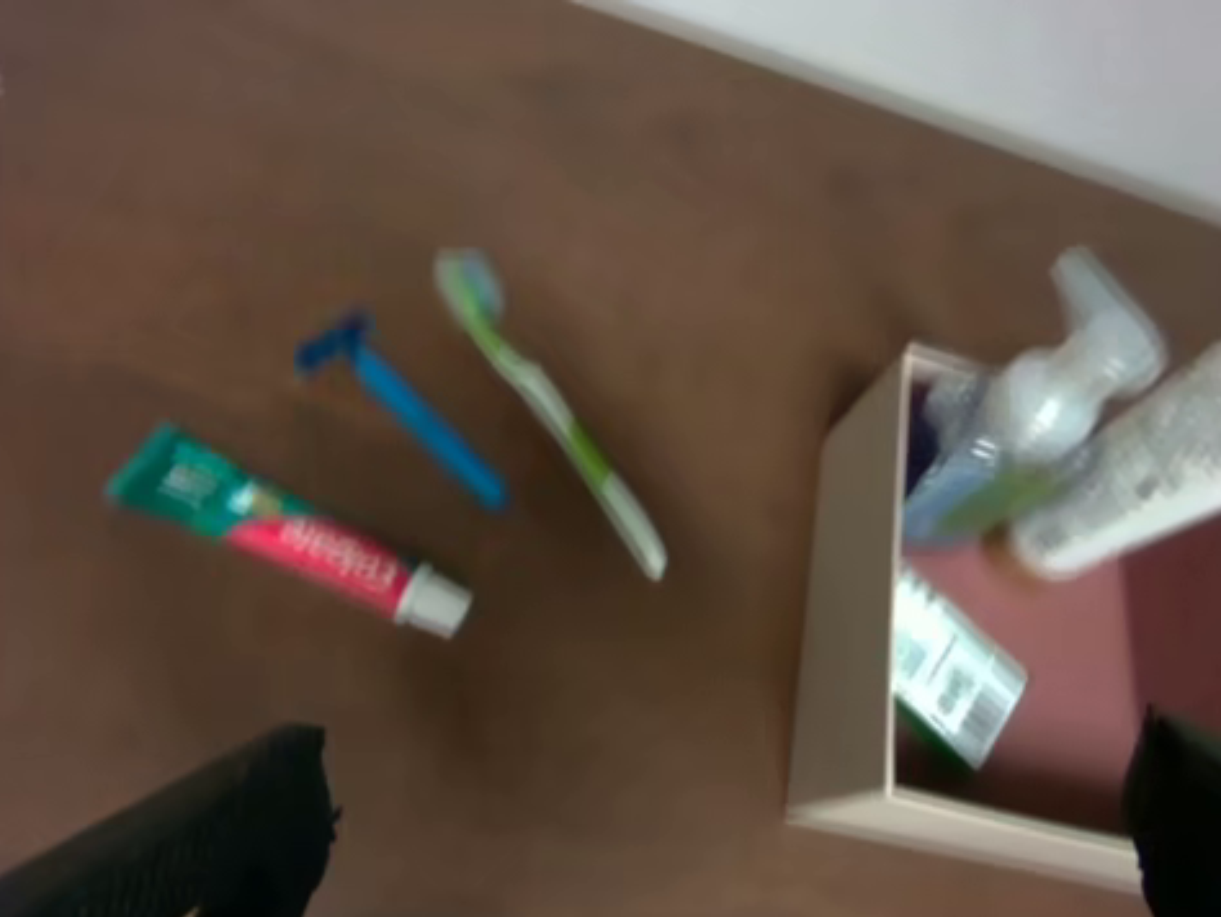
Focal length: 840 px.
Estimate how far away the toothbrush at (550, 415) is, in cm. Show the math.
Physical span ≈ 19.5 cm
Edges: (446, 249), (653, 579)
Apparent span = √((653 − 446)² + (579 − 249)²) = 390 px
Depth = focal length × physical span ÷ apparent span = 840 × 19.5 ÷ 390 = 42.0 cm
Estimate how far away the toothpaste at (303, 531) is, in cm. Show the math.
Physical span ≈ 14.4 cm
Edges: (133, 459), (467, 601)
Apparent span = √((467 − 133)² + (601 − 459)²) = 363 px
Depth = focal length × physical span ÷ apparent span = 840 × 14.4 ÷ 363 = 33.3 cm
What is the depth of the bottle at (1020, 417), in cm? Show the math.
Physical span ≈ 5.9 cm
Edges: (977, 374), (1075, 472)
Apparent span = √((1075 − 977)² + (472 − 374)²) = 139 px
Depth = focal length × physical span ÷ apparent span = 840 × 5.9 ÷ 139 = 35.7 cm
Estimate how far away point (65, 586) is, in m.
0.311
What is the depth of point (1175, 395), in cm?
34.1
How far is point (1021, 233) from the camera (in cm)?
58.3
